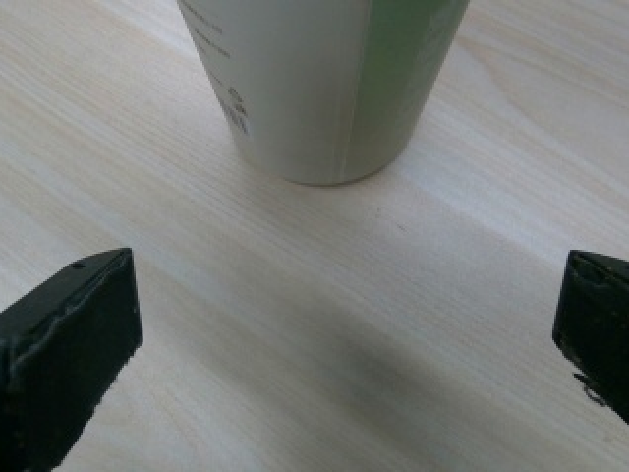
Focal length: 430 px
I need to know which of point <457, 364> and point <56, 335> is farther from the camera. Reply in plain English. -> That's point <457, 364>.
